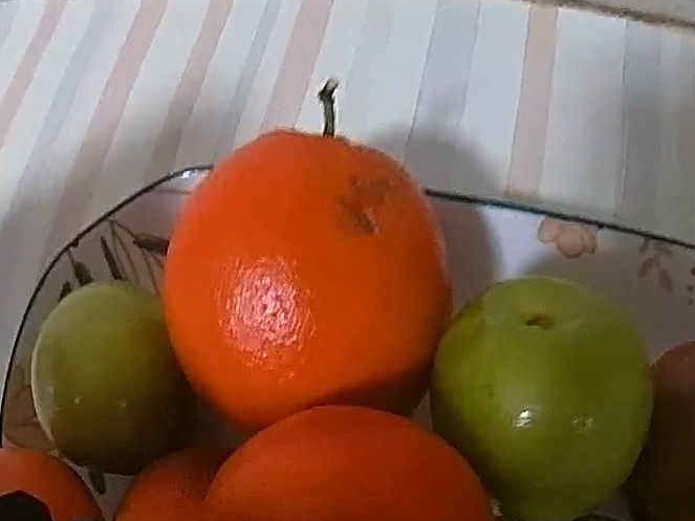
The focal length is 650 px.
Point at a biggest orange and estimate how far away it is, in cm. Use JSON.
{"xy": [305, 283], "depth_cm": 14.2}
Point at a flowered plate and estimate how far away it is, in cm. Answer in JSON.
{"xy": [682, 273], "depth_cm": 17.7}
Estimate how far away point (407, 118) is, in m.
0.231
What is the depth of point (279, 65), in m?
0.246
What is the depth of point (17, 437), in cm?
20.8
